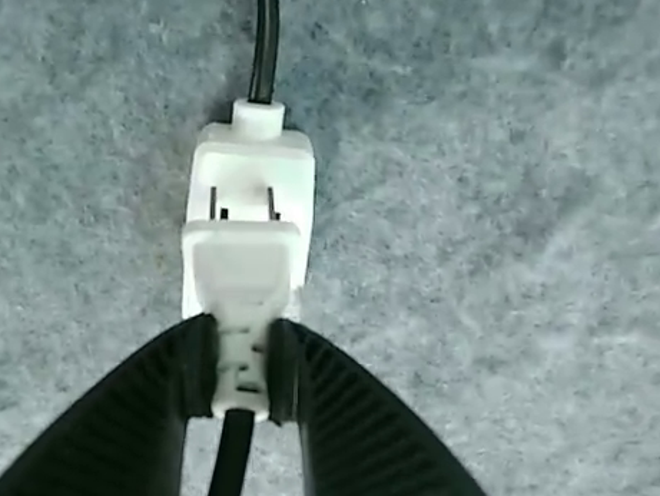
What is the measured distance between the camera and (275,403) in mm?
120

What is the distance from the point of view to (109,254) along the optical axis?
7.36 inches

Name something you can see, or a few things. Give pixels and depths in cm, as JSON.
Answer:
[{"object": "white socket", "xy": [258, 167], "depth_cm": 14.8}, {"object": "grey desk", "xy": [543, 169], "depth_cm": 19.0}, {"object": "white plug", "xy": [242, 267], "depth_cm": 13.1}]

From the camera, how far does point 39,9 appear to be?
0.154 metres

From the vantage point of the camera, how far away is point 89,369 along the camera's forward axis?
0.206 meters

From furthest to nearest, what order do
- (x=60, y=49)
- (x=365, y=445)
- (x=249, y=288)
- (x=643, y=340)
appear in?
(x=643, y=340), (x=60, y=49), (x=249, y=288), (x=365, y=445)

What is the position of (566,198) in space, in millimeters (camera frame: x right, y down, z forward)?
(70, -15, 195)

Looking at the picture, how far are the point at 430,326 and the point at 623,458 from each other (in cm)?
10.0

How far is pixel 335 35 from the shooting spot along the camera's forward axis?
164 millimetres

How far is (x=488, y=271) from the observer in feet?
0.670

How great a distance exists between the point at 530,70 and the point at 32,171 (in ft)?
0.450

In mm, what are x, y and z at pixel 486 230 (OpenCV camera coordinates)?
(47, -5, 197)

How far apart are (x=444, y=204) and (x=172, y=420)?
11.2 cm

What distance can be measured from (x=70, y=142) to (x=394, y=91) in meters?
0.087

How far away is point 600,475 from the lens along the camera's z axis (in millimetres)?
251

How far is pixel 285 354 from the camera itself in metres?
0.119

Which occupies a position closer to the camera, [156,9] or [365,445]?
[365,445]

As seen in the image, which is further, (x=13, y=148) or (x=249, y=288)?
(x=13, y=148)
